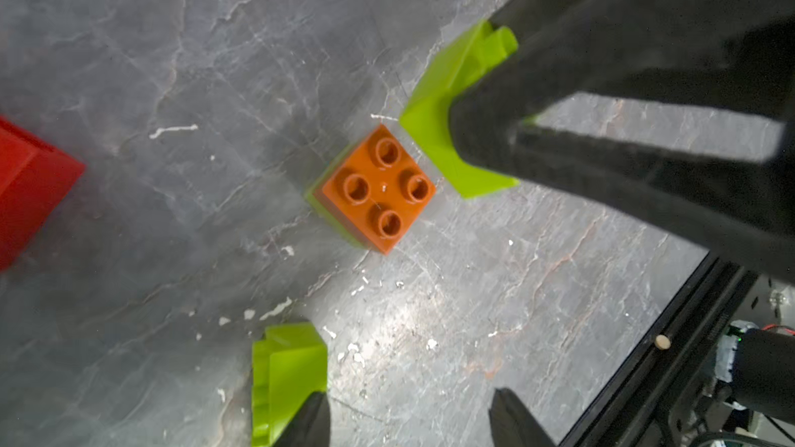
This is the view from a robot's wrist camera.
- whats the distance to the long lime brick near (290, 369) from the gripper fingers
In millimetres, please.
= 44
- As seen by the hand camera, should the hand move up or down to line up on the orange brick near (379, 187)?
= up
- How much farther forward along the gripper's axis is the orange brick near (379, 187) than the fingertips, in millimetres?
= 47
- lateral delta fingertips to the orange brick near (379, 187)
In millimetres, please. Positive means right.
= -10
